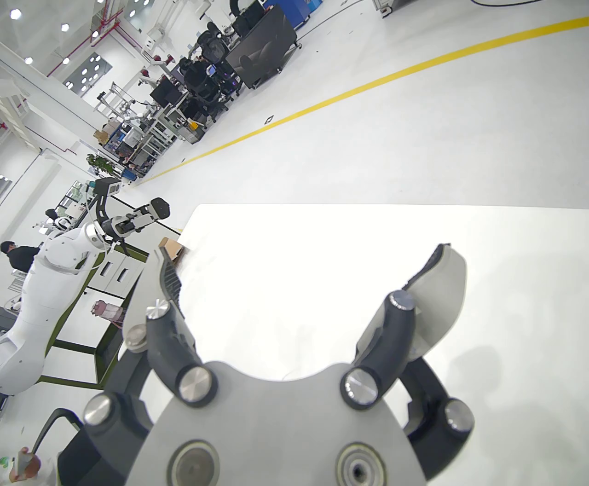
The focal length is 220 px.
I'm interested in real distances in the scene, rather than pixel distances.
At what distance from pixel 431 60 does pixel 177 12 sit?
19.661 feet

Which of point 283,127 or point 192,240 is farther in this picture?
point 283,127

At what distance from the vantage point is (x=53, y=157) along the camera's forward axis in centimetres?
431.1

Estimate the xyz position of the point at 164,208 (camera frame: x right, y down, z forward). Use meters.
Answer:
(-0.322, -0.051, 0.553)

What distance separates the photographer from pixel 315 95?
2.213 metres

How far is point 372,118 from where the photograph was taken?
1.484m

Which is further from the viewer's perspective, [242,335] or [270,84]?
[270,84]

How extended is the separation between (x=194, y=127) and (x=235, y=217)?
403.8cm

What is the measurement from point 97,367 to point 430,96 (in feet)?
7.324

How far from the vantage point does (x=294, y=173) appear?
1.724 m

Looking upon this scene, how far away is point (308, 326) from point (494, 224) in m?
0.275

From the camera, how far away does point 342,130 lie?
1626 millimetres

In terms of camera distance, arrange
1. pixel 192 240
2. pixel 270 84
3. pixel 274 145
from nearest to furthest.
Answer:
pixel 192 240
pixel 274 145
pixel 270 84

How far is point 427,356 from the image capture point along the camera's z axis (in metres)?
0.224

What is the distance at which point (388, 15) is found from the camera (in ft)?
7.115

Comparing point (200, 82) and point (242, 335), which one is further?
point (200, 82)

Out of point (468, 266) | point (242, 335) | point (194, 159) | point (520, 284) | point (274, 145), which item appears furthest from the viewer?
point (194, 159)

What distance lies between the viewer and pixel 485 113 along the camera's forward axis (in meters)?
0.973

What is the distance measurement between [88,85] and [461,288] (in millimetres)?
7694

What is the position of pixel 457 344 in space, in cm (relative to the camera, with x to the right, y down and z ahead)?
(17.3, 12.0, 21.4)

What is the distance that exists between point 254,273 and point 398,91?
164.5 cm

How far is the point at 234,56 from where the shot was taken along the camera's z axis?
3117mm

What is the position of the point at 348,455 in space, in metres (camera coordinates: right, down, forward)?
(0.012, 0.049, 0.043)
